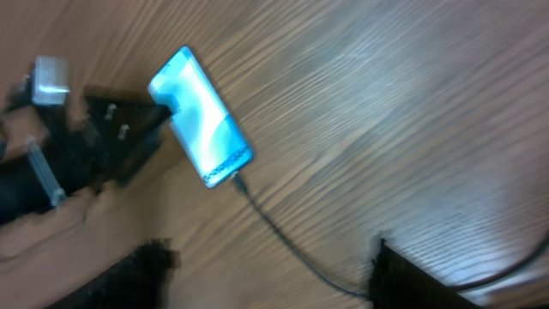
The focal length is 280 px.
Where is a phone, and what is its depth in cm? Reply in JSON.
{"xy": [214, 142], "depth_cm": 32.7}
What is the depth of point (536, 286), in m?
0.221
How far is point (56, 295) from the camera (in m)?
0.512
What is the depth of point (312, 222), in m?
0.302
